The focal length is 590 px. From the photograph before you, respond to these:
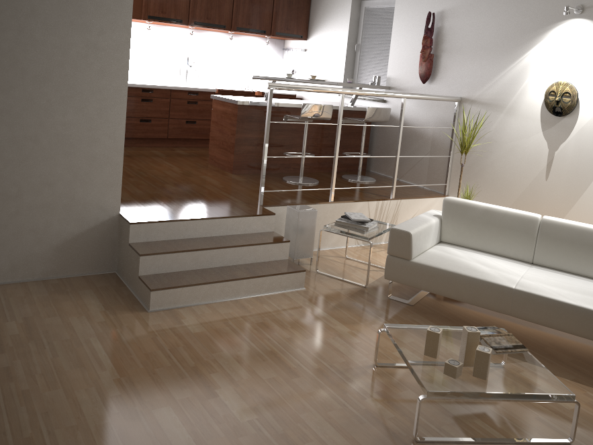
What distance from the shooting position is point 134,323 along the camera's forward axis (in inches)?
147

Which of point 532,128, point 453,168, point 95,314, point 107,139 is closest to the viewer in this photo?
point 95,314

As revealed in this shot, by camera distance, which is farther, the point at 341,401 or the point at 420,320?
the point at 420,320

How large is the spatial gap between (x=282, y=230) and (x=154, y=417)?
258 cm

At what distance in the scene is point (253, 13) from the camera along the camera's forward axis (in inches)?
302

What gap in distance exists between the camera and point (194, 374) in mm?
3232

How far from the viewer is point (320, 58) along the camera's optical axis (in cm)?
801

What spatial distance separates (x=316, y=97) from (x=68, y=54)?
4719 millimetres

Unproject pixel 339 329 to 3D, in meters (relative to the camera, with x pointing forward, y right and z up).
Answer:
(3.95, 0.28, -0.68)

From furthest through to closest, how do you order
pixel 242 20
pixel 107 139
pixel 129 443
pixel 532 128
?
pixel 242 20 > pixel 532 128 > pixel 107 139 > pixel 129 443

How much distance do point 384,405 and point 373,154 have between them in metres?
4.49

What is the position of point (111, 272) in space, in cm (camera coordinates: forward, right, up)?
(446, -138, -36)

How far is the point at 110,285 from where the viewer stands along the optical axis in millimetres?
4236

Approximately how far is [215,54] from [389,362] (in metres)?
5.87

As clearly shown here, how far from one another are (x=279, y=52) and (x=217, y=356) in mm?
6270

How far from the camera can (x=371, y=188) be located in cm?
626

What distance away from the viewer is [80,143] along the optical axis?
4.07 m

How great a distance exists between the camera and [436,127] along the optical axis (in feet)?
20.8

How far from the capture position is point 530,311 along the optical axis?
3.87m

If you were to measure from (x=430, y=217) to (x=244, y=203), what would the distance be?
154 centimetres

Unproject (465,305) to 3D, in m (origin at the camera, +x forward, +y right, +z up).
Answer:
(4.58, 1.27, -0.61)

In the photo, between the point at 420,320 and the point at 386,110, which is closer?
the point at 420,320

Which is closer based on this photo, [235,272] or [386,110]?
[235,272]
